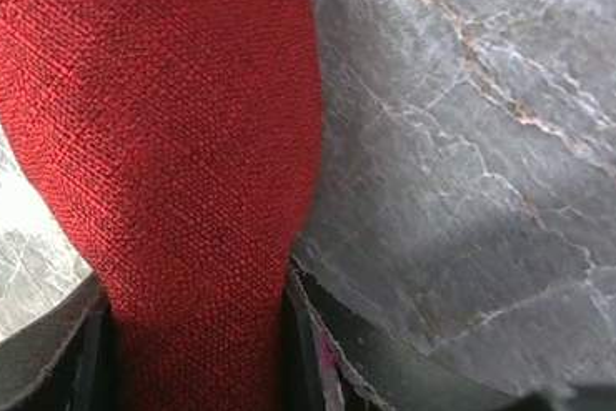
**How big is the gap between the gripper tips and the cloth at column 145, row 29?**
~7 cm

